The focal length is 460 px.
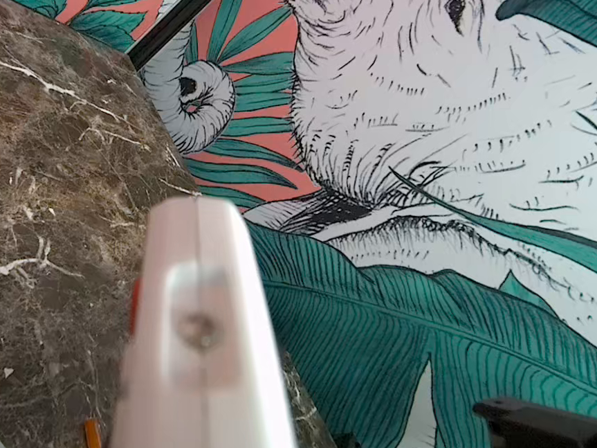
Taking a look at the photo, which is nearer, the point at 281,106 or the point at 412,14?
the point at 412,14

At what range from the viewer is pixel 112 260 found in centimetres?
47.9

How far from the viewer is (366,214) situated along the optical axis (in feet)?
2.571

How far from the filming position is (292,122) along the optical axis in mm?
809

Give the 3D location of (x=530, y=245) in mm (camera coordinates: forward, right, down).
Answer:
(729, 297, 19)

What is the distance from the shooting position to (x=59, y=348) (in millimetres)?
364

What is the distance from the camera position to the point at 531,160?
0.721 metres

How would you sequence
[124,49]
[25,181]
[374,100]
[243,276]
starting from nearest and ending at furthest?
[243,276] < [25,181] < [374,100] < [124,49]

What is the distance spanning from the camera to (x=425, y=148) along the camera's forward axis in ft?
2.481

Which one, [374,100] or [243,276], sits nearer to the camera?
[243,276]

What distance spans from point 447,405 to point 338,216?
0.286m

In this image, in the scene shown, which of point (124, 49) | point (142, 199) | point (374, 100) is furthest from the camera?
point (124, 49)

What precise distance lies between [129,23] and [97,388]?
65.2 centimetres

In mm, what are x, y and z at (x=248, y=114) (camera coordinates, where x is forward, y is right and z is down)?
(831, -94, -187)

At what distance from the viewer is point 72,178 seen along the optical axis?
0.483m

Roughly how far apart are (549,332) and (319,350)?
0.308 metres

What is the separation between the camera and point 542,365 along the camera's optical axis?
2.412ft

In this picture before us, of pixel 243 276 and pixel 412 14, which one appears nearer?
pixel 243 276

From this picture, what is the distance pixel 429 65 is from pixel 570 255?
0.300 meters

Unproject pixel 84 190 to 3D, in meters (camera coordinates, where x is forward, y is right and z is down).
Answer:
(0.492, -0.244, -0.035)

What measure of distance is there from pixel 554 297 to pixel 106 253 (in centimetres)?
58.5

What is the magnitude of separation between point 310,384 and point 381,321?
15.3cm

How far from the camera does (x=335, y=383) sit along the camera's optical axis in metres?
0.808
